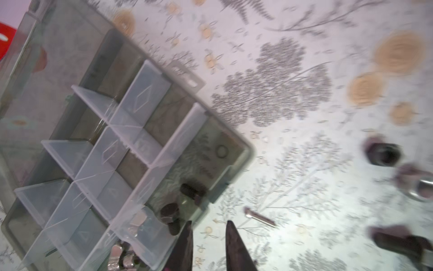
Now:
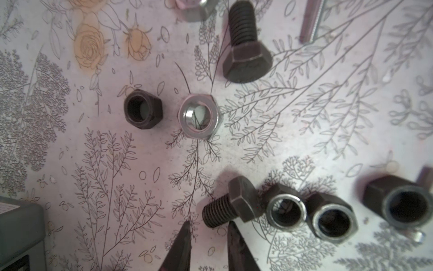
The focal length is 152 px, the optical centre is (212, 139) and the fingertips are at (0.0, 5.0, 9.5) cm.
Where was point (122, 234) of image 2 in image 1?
[294, 204]
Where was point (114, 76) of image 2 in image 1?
[368, 118]
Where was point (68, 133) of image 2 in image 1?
[303, 122]
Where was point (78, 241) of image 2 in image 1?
[252, 186]
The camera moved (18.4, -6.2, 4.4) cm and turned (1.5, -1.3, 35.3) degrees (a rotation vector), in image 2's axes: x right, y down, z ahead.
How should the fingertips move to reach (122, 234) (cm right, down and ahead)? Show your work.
Match in image 1: (294, 204)
Lens distortion: small
Without the rotation = (294, 204) rotated by (-1.5, 1.3, -35.3) degrees = (323, 148)
Shift in x = 323 − 122 = 201 px
Pixels from centre = 323 − 212 = 111 px
Depth = (focal length × move right − pixels from centre × move ahead) / shift = (152 × 18.4 − 111 × 4.4) / 201 = (2796.8 − 488.4) / 201 = 2308.4 / 201 = 11.5 cm
Right of the camera ≈ -6.8 cm
Down from the camera ≈ 6.7 cm
Offset = (right, down, depth) − fingertips = (-6.8, 6.7, 11.5) − (0.0, 5.0, 9.5) = (-6.8, 1.7, 2.0) cm
Between the fingers? no
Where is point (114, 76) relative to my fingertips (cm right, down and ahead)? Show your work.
Match in image 1: (368, 118)
Lens distortion: small
Without the rotation = (368, 118) rotated by (-1.5, 1.3, -35.3) degrees = (333, 33)
Shift in x = 333 − 114 = 219 px
Pixels from centre = 333 − 212 = 121 px
Depth = (focal length × move right − pixels from centre × move ahead) / shift = (152 × 18.4 − 121 × 4.4) / 219 = (2796.8 − 532.4) / 219 = 2264.4 / 219 = 10.3 cm
Right of the camera ≈ -6.6 cm
Down from the camera ≈ -4.1 cm
Offset = (right, down, depth) − fingertips = (-6.6, -4.1, 10.3) − (0.0, 5.0, 9.5) = (-6.6, -9.1, 0.8) cm
Between the fingers? no
